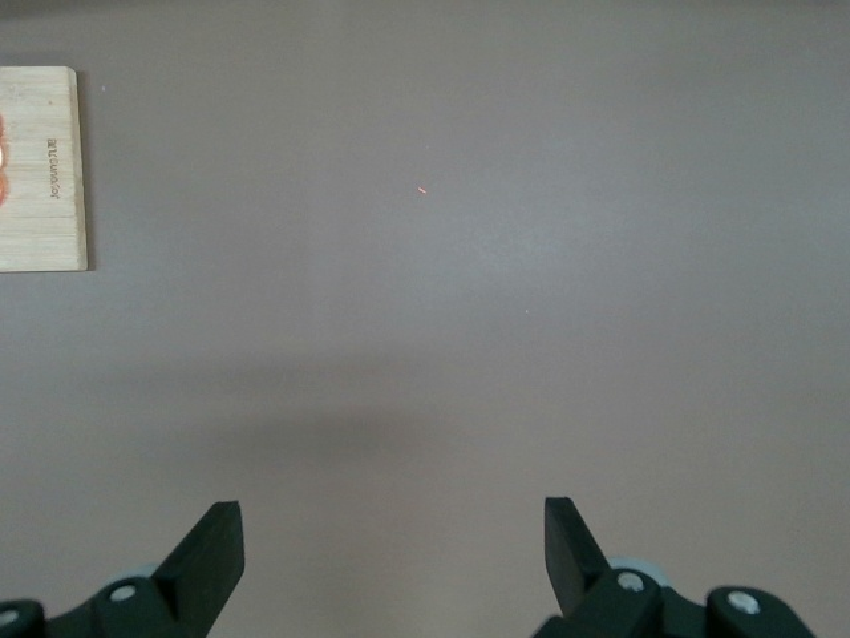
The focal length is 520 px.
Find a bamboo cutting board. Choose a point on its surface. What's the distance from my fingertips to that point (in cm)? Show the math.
Where the fingertips would meet: at (394, 508), depth: about 16.4 cm
Bamboo cutting board: at (43, 212), depth: about 60.5 cm
Ahead = object depth - fingertip depth = 60.5 - 16.4 = 44.1 cm
Right of the fingertips: about -44.7 cm
Down from the fingertips: about -18.9 cm
Distance = sqrt(ahead^2 + right^2 + down^2) = sqrt(44.1^2 + (-44.7)^2 + (-18.9)^2) = 65.6 cm
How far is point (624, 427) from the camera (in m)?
0.643
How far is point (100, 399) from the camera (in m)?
0.636
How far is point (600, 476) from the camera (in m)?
0.647
